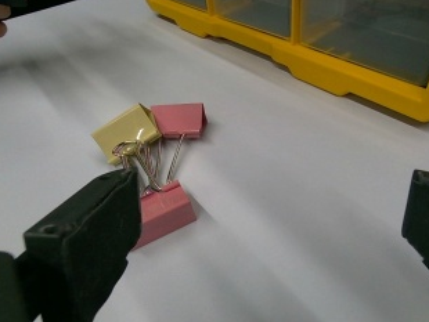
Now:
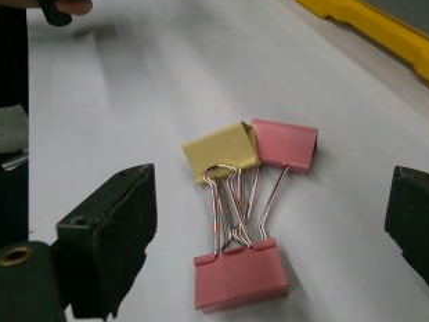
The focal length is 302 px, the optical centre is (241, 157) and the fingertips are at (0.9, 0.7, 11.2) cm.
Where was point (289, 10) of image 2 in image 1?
[176, 35]
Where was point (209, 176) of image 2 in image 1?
[118, 152]
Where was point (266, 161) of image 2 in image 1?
[166, 133]
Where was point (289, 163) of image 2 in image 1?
[184, 131]
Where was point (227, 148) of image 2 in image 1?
[130, 128]
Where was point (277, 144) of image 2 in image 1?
[173, 119]
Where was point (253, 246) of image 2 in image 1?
[162, 189]
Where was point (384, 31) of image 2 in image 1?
[246, 36]
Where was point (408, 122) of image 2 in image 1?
[274, 93]
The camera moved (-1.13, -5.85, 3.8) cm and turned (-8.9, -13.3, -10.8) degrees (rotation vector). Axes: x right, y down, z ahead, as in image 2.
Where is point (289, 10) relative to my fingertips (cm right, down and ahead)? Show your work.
Same point in image 1: (176, 35)
Lens distortion: small
With the camera's turn undone = (176, 35) rotated by (8.9, 13.3, 10.8) degrees = (275, -26)
Parallax in y = -26 - 10 = -36 px
Pixels from centre = -26 - 157 = -183 px
Depth = (focal length · move down - pixels from centre · move ahead) / parallax = (302 · (-5.85) - (-183) · 3.8) / (-36) = (-1766.7 - (-695.4)) / (-36) = -1071.3 / (-36) = 29.8 cm
Right of the camera ≈ 4.8 cm
Down from the camera ≈ -14.7 cm
From the fingertips = (right, down, depth) - fingertips = (4.8, -14.7, 29.8) - (0.9, 0.7, 11.2) = (3.9, -15.4, 18.6) cm
Would closing now pinch that exact spot? no
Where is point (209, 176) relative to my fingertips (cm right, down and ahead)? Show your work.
Same point in image 1: (118, 152)
Lens distortion: small
With the camera's turn undone = (118, 152) rotated by (8.9, 13.3, 10.8) degrees = (199, 91)
Parallax in y = 91 - 176 = -85 px
Pixels from centre = 91 - 157 = -66 px
Depth = (focal length · move down - pixels from centre · move ahead) / parallax = (302 · (-5.85) - (-66) · 3.8) / (-85) = (-1766.7 - (-250.8)) / (-85) = -1515.9 / (-85) = 17.8 cm
Right of the camera = (x - centre x) · depth / focal length = (209 - 241) · 17.8 / 302 = -1.9 cm
Down from the camera = (y - centre y) · depth / focal length = (176 - 157) · 17.8 / 302 = 1.1 cm
From the fingertips = (right, down, depth) - fingertips = (-1.9, 1.1, 17.8) - (0.9, 0.7, 11.2) = (-2.8, 0.4, 6.6) cm
Would closing now pinch that exact spot? no
